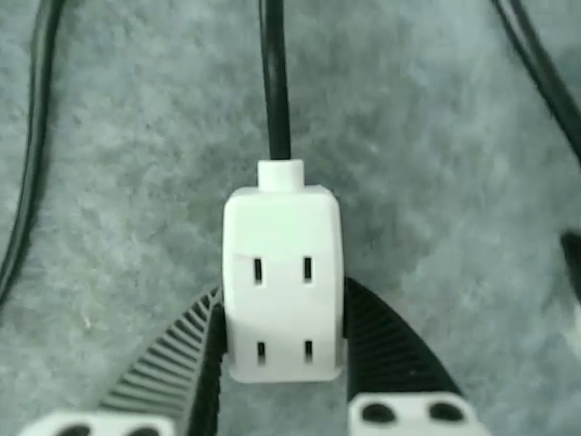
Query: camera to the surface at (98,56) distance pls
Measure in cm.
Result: Roughly 9.5 centimeters
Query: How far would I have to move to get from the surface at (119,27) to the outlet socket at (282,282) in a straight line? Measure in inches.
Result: Roughly 2.7 inches
